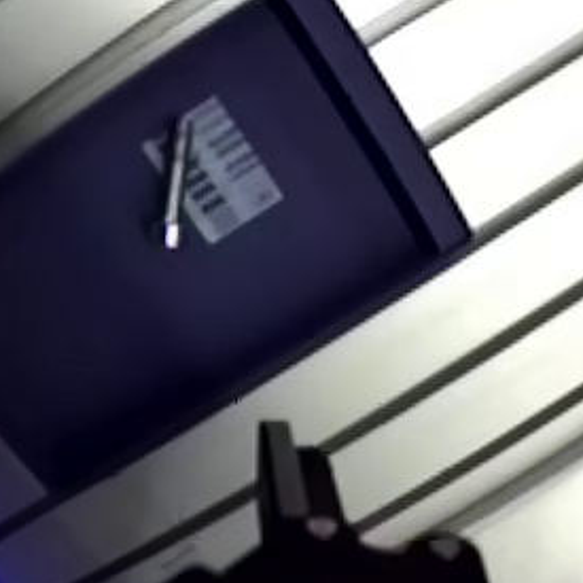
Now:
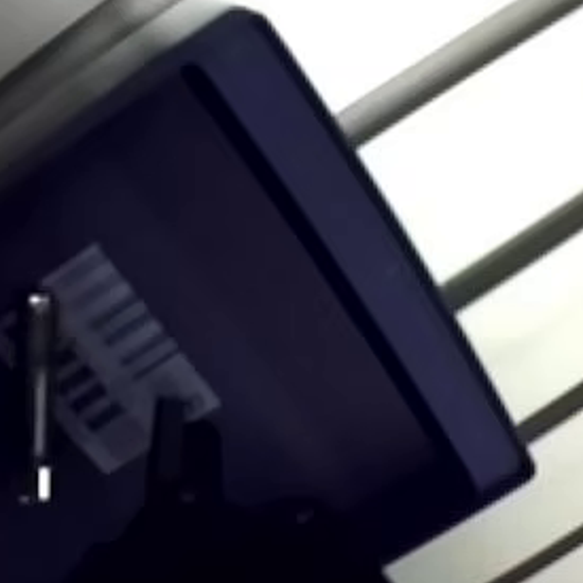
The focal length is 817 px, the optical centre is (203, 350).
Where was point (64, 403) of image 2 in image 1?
[188, 194]
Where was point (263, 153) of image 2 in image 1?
[314, 38]
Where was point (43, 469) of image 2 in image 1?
[173, 227]
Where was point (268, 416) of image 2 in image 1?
[312, 207]
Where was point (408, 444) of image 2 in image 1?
[398, 232]
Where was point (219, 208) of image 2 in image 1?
[287, 77]
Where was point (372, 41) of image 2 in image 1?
out of view
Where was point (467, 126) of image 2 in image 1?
[427, 40]
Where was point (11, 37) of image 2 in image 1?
out of view
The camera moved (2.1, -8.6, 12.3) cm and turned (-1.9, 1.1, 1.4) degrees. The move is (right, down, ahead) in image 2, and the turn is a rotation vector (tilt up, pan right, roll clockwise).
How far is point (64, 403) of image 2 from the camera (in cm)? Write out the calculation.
Same point in image 1: (188, 194)
Lens distortion: small
Without the rotation = (188, 194) rotated by (1.9, -1.1, -1.4) degrees = (168, 166)
Parallax in y = 166 - 403 = -237 px
Pixels from centre = 166 - 350 = -184 px
Depth = (focal length · move down - pixels from centre · move ahead) / parallax = (817 · (-8.6) - (-184) · 12.3) / (-237) = (-7026.2 - (-2263.2)) / (-237) = -4763 / (-237) = 20.1 cm
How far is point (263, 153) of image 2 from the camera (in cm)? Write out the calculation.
Same point in image 1: (314, 38)
Lens distortion: too large to triangulate
Depth by eye ≈ 14.9 cm
